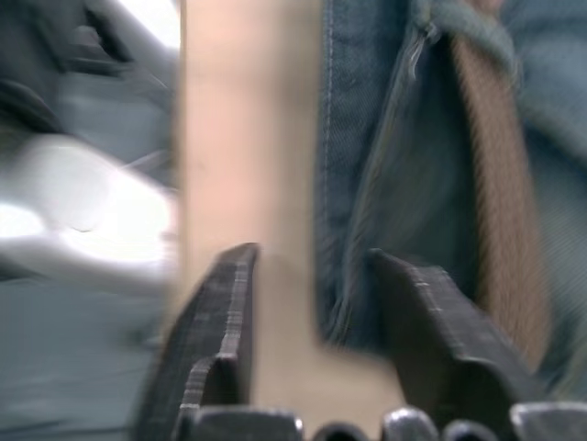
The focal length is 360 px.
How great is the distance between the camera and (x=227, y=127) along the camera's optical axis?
0.365 ft

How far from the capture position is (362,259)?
99mm

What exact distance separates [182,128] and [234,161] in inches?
0.76

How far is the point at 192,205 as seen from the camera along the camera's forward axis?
0.11 m

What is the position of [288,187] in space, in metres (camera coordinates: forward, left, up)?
(0.111, 0.002, 0.010)

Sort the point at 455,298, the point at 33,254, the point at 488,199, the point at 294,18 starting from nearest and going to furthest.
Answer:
the point at 455,298
the point at 488,199
the point at 294,18
the point at 33,254

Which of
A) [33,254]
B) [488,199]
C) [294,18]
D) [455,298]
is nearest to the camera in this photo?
[455,298]

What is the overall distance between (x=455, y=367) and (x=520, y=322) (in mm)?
41

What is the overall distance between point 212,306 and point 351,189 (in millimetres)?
55

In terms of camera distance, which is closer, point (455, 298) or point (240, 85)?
point (455, 298)

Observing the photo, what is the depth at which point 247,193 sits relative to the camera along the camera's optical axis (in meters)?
0.11

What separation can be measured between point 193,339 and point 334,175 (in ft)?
0.21

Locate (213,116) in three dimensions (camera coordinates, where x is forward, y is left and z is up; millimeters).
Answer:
(111, 25, 32)

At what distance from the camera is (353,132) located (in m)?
0.11

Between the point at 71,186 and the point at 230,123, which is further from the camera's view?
the point at 71,186

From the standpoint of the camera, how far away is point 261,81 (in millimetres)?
117

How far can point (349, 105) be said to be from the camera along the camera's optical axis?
0.361 feet

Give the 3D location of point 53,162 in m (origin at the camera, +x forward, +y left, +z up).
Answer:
(0.312, 0.210, 0.051)

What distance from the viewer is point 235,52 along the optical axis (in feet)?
0.38

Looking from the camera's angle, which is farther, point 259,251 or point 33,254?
point 33,254

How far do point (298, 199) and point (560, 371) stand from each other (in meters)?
0.09

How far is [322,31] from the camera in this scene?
0.12m

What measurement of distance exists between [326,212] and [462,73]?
5.5cm
